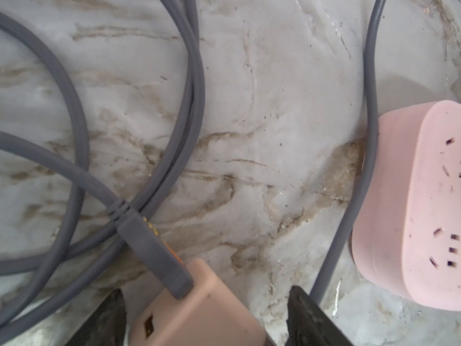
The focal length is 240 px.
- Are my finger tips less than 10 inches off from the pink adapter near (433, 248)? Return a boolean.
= True
